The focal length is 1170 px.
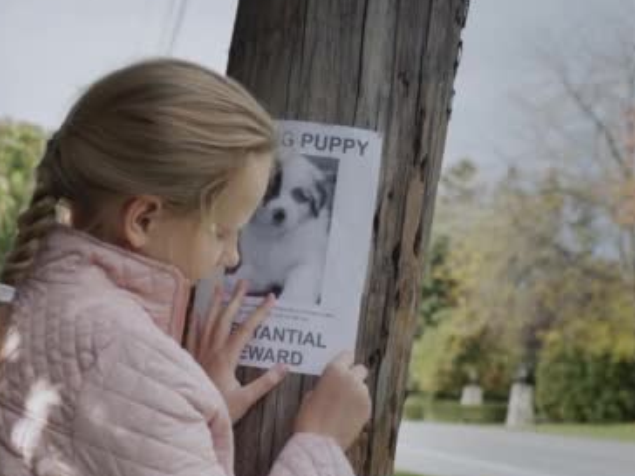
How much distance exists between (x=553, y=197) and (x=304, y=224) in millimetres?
24662

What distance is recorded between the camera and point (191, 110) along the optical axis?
1454 millimetres

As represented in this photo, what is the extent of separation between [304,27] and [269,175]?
0.96ft

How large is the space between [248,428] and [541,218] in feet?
81.2

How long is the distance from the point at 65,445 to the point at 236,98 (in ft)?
1.57

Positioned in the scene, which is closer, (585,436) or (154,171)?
(154,171)

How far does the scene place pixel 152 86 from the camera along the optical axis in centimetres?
147

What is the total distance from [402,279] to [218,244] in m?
0.41

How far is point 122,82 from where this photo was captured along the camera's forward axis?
1.49m

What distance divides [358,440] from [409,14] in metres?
0.67

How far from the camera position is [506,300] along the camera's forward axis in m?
26.4

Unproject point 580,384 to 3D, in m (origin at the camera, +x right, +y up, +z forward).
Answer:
(5.98, -3.34, 26.55)

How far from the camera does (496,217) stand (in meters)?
26.3

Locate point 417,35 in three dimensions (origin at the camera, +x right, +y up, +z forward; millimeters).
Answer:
(158, 318, 1838)

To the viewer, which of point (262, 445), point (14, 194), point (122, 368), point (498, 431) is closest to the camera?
point (122, 368)

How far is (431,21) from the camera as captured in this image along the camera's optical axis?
185 centimetres

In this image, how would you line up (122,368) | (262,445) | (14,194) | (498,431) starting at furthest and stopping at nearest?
1. (498,431)
2. (14,194)
3. (262,445)
4. (122,368)

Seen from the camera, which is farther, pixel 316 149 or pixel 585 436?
pixel 585 436

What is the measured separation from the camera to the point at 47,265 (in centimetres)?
149

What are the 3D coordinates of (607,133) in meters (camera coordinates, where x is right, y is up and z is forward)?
(6.25, 2.25, 25.08)

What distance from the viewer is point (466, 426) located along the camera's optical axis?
26097 mm

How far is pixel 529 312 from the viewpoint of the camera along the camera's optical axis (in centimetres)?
2617

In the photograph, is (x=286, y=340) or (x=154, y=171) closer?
(x=154, y=171)
